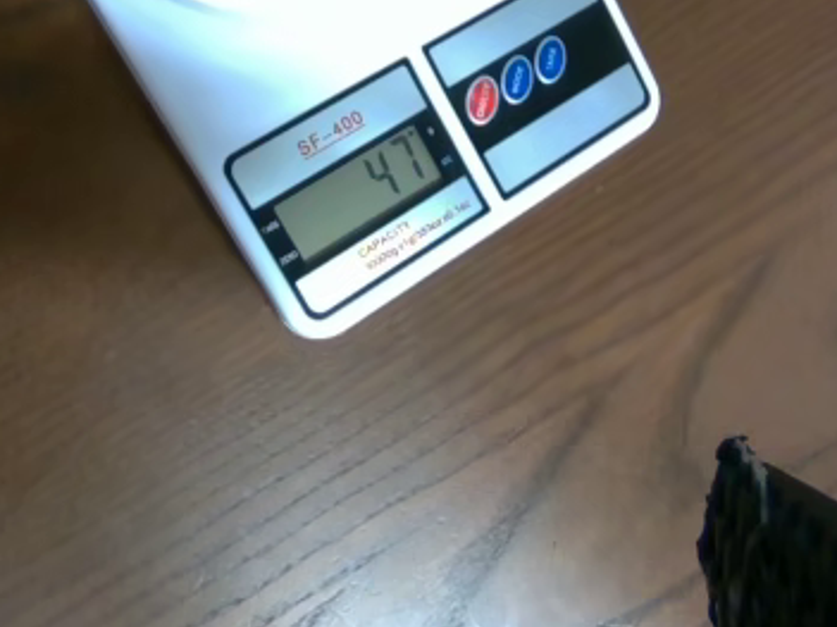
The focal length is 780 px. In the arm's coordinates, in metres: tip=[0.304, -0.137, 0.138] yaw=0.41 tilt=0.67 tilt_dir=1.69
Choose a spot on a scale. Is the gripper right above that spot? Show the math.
Scale: at (392, 98)
Spot straight below the gripper: (234, 423)
Error right in the image ≈ 0.044 m
Error up in the image ≈ 0.098 m
Image right, in the arm's axes = (cos(yaw), sin(yaw)) = (cos(0.41), sin(0.41)) = (0.917, 0.399)
Image up, in the arm's axes = (-sin(yaw), cos(yaw)) = (-0.399, 0.917)
Move = error right · image right + error up · image up = 0.044 · (0.917, 0.399) + 0.098 · (-0.399, 0.917) = (0.001, 0.107) m
Goal = tip + move = (0.304, -0.137) + (0.001, 0.107) = (0.305, -0.030) m
Distance to move = √(0.001² + 0.107²) = 0.107 m
Lined up (within 0.02 m)? 0.107 ≥ 0.02, so no
